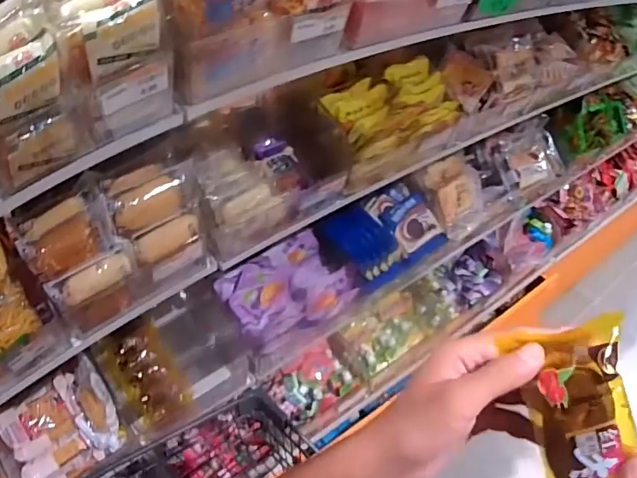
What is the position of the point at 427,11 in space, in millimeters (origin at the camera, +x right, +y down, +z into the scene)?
(151, -350, 736)

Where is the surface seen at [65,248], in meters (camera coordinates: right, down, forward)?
(-0.330, 0.005, 0.627)

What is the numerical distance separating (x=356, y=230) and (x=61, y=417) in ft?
2.16

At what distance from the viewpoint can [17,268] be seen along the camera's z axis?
68.2 centimetres

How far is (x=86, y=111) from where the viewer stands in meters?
0.53

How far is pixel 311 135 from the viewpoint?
95.0 centimetres

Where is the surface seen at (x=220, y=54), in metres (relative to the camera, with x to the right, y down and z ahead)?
(-0.123, -0.217, 0.593)

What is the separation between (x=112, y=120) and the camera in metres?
0.56

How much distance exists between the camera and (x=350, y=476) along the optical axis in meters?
0.28

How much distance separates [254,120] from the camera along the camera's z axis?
936mm

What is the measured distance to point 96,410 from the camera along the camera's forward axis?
0.80 m

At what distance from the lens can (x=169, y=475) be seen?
97.4 centimetres

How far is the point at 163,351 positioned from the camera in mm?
1057

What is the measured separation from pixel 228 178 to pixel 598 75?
3.318 feet
